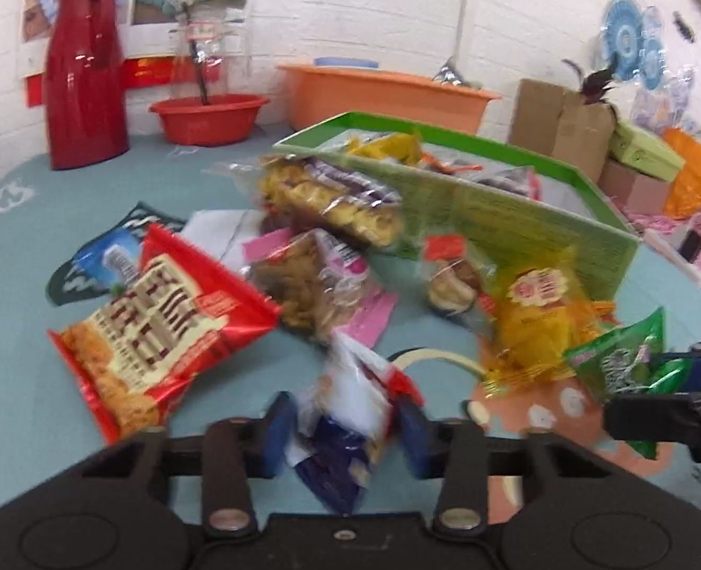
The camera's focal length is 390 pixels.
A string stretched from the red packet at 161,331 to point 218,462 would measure 9.3 cm.
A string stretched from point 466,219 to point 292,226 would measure 12.2 cm.
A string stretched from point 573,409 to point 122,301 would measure 22.8 cm.
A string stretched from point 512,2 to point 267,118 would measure 63.4 cm.
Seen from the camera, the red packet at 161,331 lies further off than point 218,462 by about 7.6 cm.
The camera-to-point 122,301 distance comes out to 14.6 cm.
